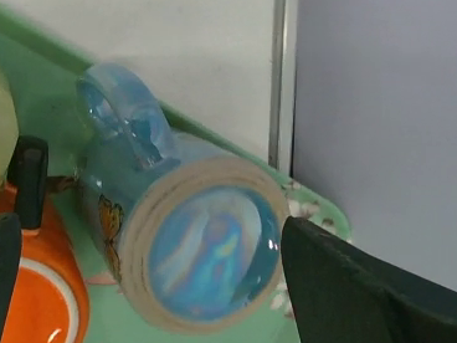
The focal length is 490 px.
Q1. For someone opposite the camera, to bring the orange cup closer to the mug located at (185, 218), should I say move it to your right or left?
a: left b: right
A1. a

Q2. Approaching the mug to sweep it over to the orange cup: come at it from the right or left, in camera terms?
a: right b: left
A2. a

Q3. Suppose the image is rotated 180 degrees. Which of the orange cup or the mug would end up nearer the top edge?
a: the mug b: the orange cup
A3. b

